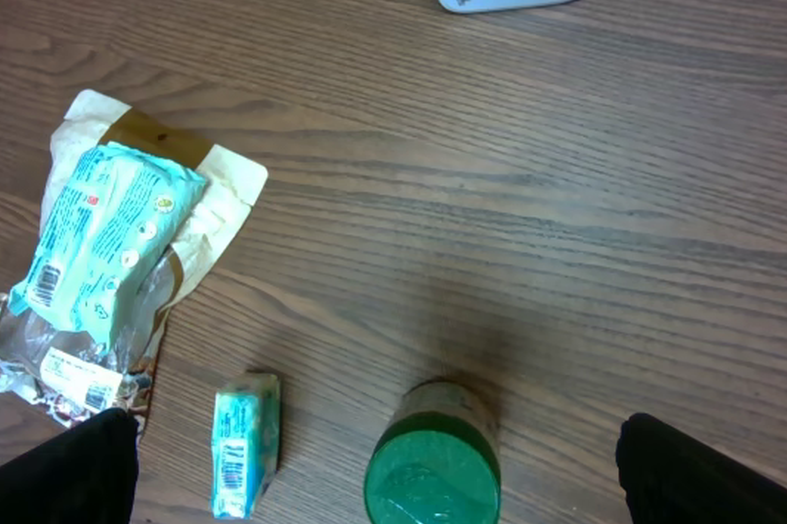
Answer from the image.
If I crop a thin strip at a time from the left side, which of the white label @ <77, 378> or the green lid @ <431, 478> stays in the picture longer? the green lid
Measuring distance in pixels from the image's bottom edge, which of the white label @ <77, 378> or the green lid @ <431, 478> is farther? the white label
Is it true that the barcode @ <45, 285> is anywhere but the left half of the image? no
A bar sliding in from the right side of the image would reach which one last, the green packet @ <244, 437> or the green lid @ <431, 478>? the green packet
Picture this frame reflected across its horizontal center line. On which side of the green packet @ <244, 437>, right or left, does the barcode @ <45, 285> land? left
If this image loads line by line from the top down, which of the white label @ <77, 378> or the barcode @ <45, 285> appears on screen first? the barcode
